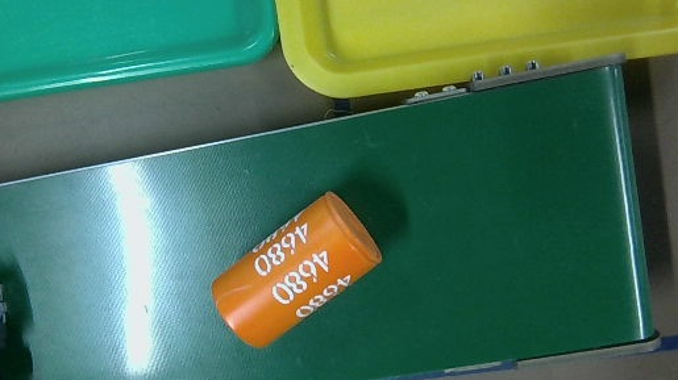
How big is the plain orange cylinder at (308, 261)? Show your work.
Actual size ≈ 8.6 cm
Opposite edges: (227, 324), (360, 222)
Apparent size = √((360 - 227)² + (324 - 222)²) = 168 px
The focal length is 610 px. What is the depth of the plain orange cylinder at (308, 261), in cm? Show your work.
Distance = focal length × actual size / apparent size = 610 × 8.6 / 168 = 31.2 cm
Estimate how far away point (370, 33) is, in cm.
38.6
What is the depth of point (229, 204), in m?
0.34
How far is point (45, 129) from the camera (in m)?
0.41
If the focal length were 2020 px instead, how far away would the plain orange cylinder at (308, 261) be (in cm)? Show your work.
Distance = focal length × actual size / apparent size = 2020 × 8.6 / 168 = 103.4 cm
